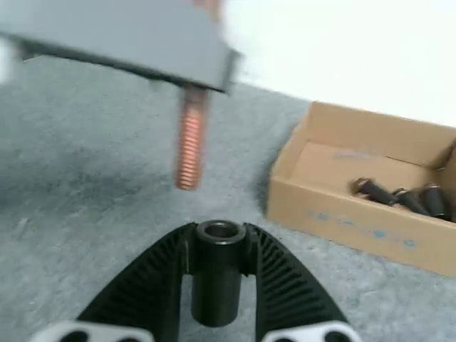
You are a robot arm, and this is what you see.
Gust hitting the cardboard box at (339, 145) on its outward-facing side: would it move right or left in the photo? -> left
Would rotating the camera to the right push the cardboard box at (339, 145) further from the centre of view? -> no
